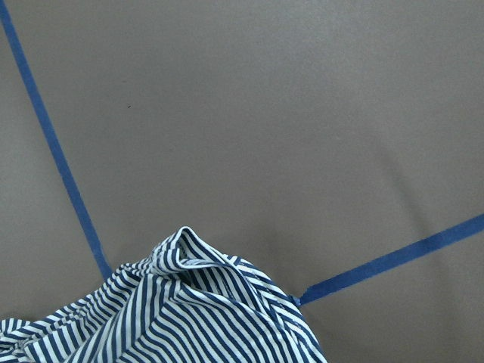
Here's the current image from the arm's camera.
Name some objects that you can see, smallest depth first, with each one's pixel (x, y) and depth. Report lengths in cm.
- striped cloth: [189, 300], 22.0 cm
- blue tape: [474, 225], 22.4 cm
- blue tape: [45, 122], 29.7 cm

